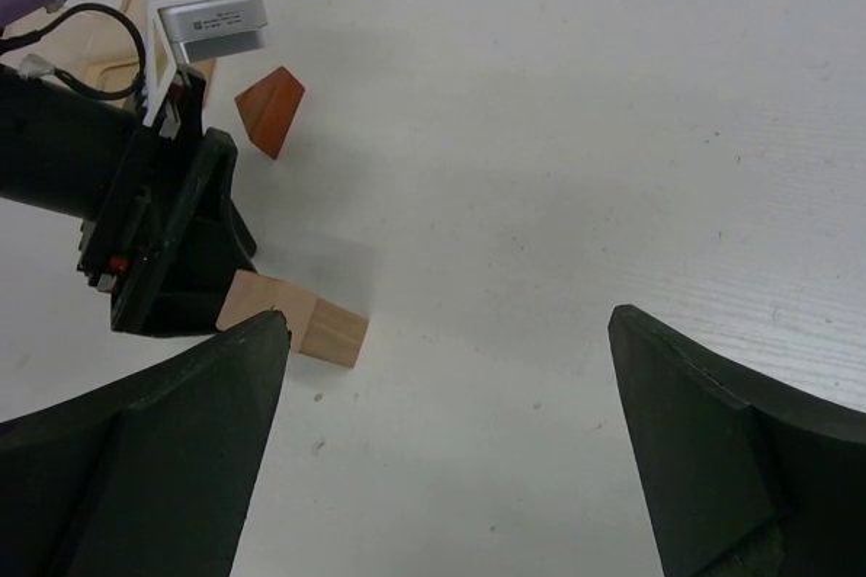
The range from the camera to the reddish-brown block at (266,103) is 15.3 inches.
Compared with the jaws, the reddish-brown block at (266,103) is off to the left.
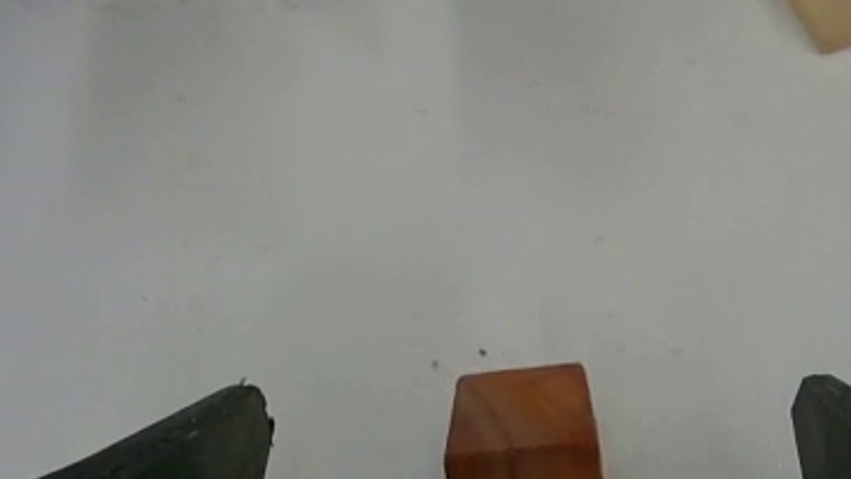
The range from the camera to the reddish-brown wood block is 7.0 inches.
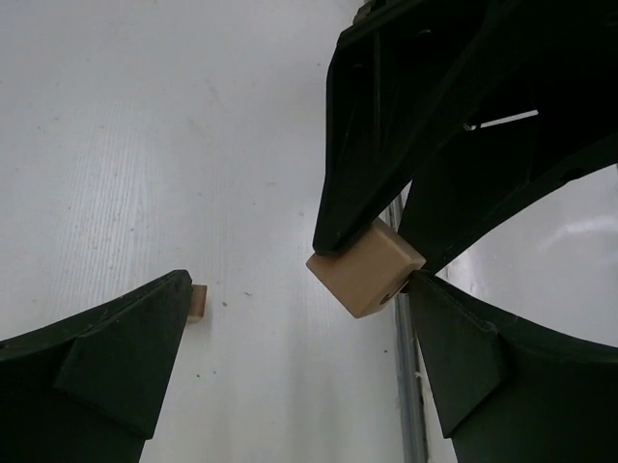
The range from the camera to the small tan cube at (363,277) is 5.2 inches.
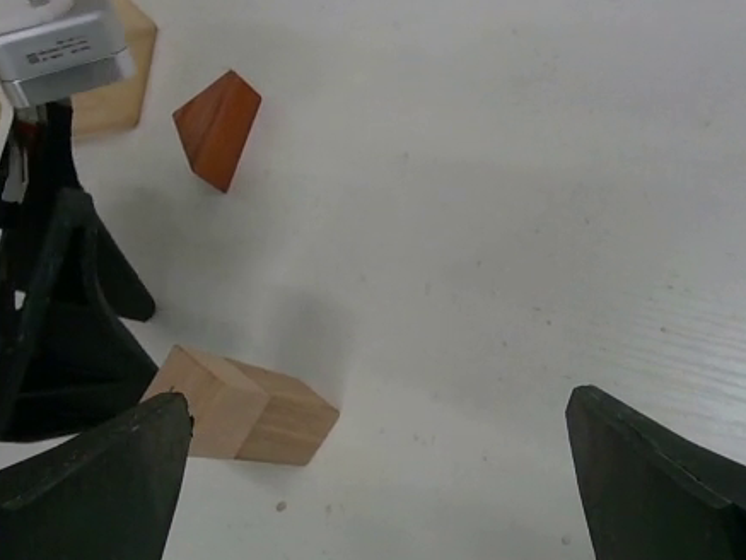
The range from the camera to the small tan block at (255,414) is 10.1 inches.
